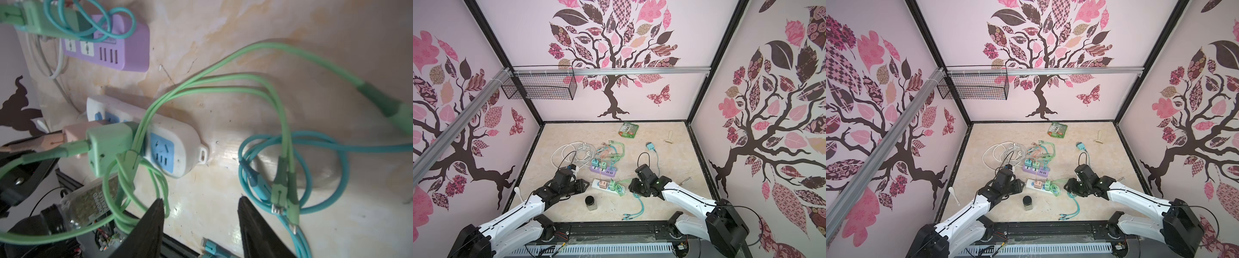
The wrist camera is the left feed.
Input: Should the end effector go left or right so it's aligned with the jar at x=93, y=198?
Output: left
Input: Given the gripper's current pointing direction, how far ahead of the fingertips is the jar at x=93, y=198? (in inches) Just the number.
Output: 3.1
